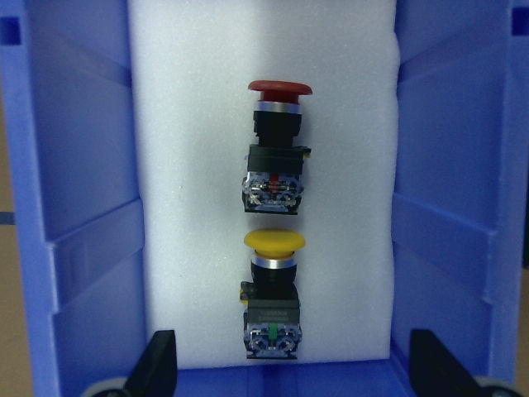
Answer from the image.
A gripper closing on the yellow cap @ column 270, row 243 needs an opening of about 2.0 cm.
